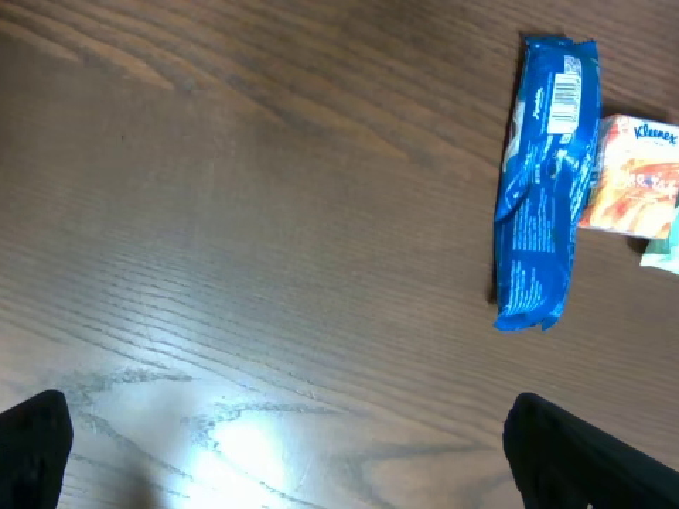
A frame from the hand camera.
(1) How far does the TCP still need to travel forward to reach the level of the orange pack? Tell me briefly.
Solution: Close to 220 mm.
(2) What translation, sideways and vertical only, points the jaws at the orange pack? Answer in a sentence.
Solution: Adjust 228 mm to the right and 7 mm up.
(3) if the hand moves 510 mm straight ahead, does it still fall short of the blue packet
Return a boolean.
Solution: false
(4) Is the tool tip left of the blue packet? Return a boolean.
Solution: true
